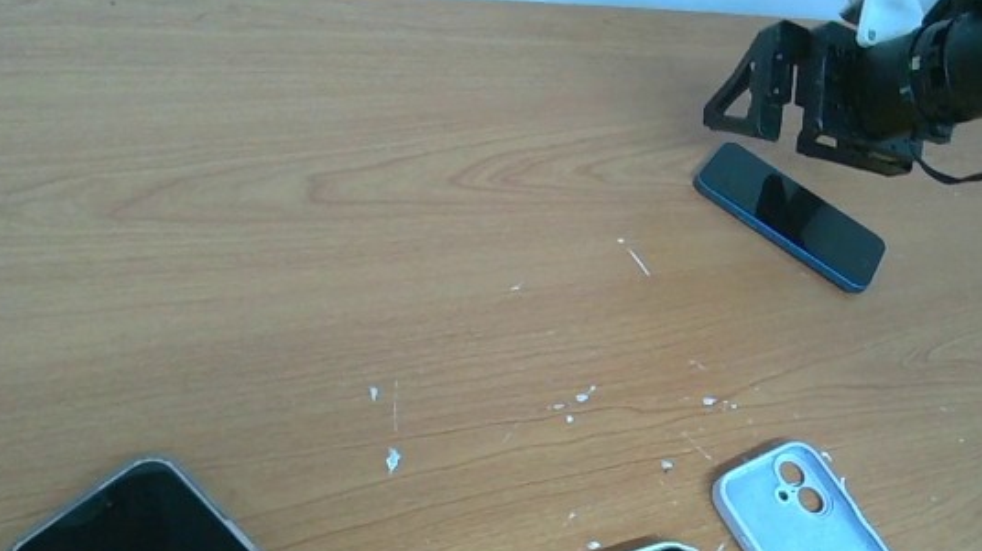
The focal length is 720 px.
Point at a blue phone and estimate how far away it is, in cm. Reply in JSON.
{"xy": [790, 216], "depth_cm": 52.7}
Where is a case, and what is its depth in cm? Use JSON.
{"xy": [808, 546], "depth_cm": 39.1}
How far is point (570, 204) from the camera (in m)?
0.48
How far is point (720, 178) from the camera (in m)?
0.53
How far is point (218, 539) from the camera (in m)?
0.30
